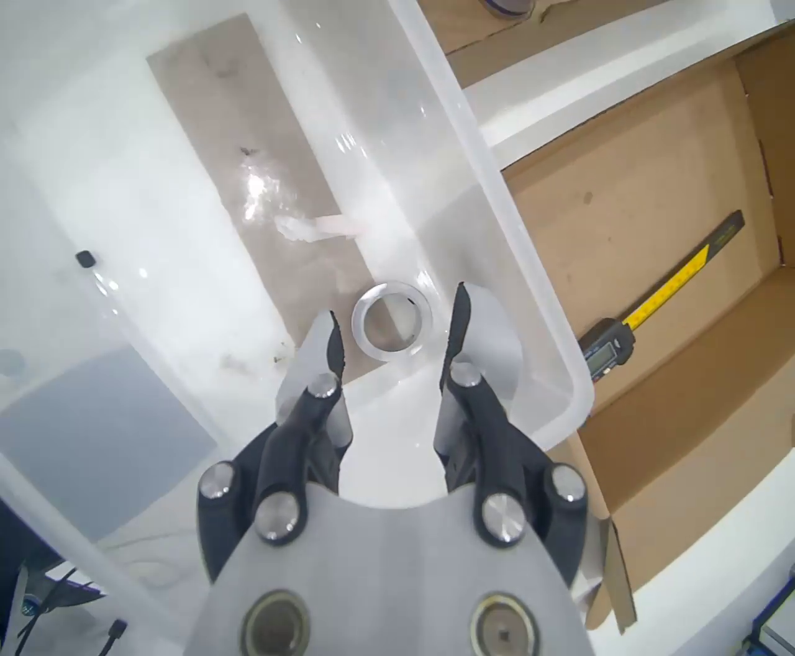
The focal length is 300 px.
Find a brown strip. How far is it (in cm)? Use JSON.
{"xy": [216, 78], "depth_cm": 15.0}
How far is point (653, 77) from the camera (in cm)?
19.9
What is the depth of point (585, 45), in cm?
18.6
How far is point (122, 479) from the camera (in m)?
0.179
